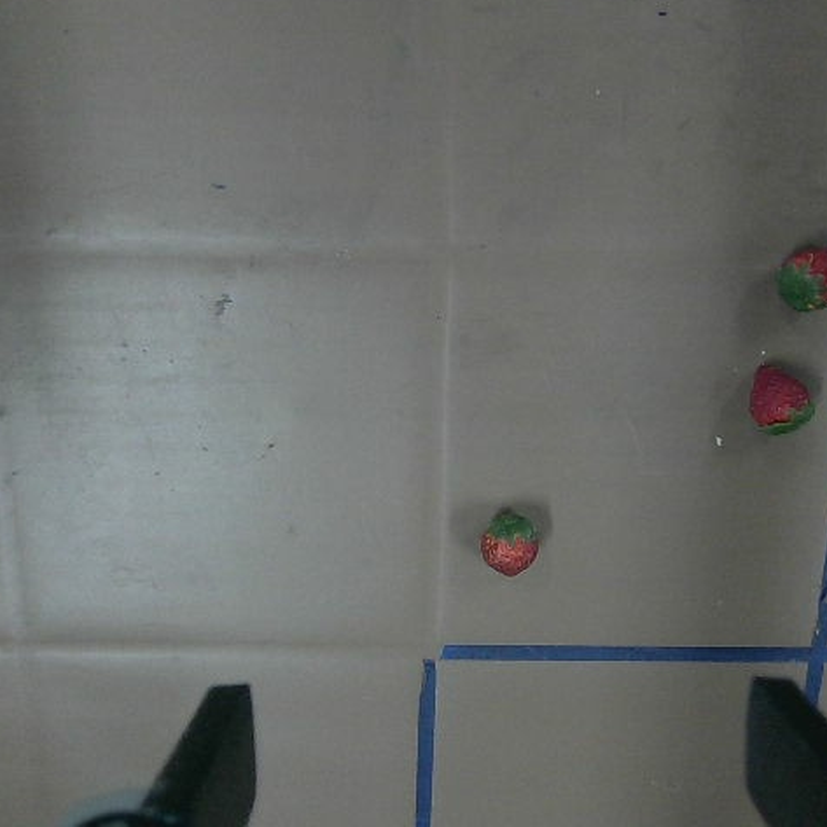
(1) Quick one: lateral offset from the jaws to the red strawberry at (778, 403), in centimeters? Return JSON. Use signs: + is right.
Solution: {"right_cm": 16.8}
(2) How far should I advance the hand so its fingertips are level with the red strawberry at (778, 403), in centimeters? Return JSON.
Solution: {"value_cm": 27.2}
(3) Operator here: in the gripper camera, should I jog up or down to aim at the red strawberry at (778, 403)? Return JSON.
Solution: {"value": "up"}
